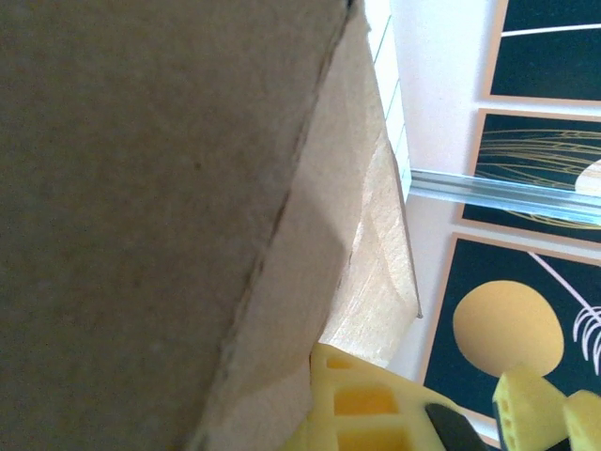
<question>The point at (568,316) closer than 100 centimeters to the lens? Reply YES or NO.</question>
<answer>YES</answer>
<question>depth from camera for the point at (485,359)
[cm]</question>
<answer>roughly 66.4 centimeters</answer>
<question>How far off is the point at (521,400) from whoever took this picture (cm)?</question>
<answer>roughly 24.7 centimeters</answer>
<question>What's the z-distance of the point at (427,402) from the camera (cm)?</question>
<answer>roughly 6.4 centimeters</answer>
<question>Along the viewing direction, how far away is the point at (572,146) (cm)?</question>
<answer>roughly 56.6 centimeters</answer>
